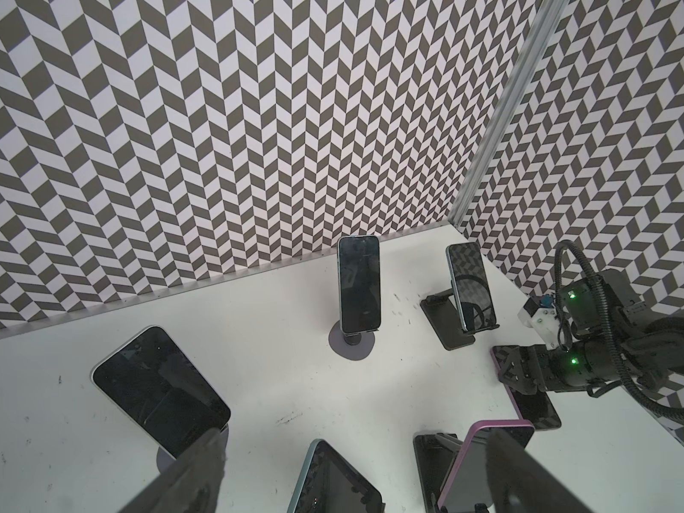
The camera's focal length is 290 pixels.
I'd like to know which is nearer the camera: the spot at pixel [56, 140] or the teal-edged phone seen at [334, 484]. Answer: The teal-edged phone seen at [334, 484].
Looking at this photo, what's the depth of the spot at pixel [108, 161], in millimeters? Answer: I'd estimate 412 mm.
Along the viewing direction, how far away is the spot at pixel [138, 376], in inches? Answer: Looks like 11.3 in.
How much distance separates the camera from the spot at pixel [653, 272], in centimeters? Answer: The depth is 53.2 cm.
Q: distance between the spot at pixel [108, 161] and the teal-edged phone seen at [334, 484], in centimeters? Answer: 47.1 cm or so.
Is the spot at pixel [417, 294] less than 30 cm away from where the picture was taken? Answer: No.
